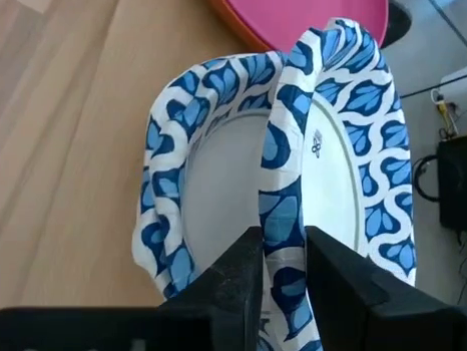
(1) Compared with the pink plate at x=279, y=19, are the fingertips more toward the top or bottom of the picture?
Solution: bottom
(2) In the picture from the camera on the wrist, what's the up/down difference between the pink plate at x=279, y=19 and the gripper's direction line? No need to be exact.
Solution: 3 inches up
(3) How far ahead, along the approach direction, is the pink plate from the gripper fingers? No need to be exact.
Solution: 7 inches
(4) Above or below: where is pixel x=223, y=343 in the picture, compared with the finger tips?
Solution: below
